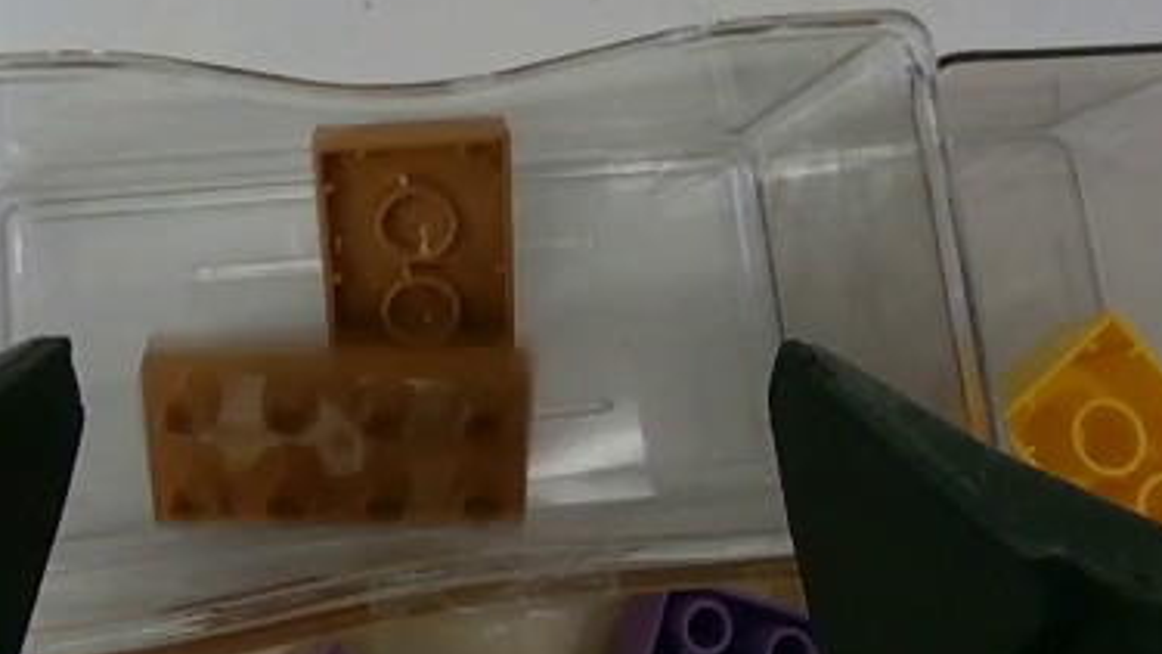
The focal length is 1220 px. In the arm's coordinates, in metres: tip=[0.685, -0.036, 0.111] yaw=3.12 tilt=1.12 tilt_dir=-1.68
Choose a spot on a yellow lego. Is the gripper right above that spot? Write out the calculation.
Yellow lego: pixel (1157, 447)
Where the gripper would land: (383, 402)
Error right in the image ≈ 0.136 m
Error up in the image ≈ -0.005 m
Image right, in the arm's axes = (cos(yaw), sin(yaw)) = (cos(3.12), sin(3.12)) = (-1.000, 0.022)
Image up, in the arm's axes = (-sin(yaw), cos(yaw)) = (-0.022, -1.000)
Move = error right · image right + error up · image up = 0.136 · (-1.000, 0.022) + (-0.005) · (-0.022, -1.000) = (-0.136, 0.008) m
Goal = tip + move = (0.685, -0.036) + (-0.136, 0.008) = (0.549, -0.028) m
Length of the move = √((-0.136)² + 0.008²) = 0.136 m
Lined up (within 0.02 m)? 0.136 ≥ 0.02, so no
